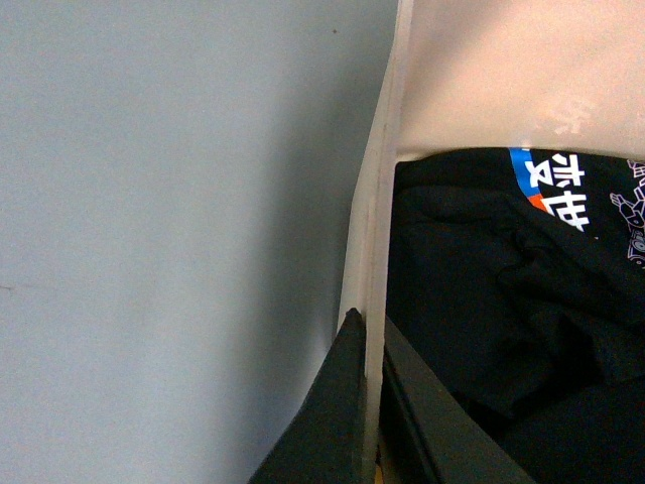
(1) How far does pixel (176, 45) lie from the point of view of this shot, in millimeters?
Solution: 298 mm
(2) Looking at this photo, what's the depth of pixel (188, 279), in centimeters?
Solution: 29.2 cm
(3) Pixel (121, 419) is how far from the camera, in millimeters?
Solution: 287 mm
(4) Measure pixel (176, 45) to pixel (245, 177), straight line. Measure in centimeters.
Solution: 11.2 cm
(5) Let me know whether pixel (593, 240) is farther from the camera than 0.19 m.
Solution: yes
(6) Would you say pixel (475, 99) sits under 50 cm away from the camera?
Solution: yes
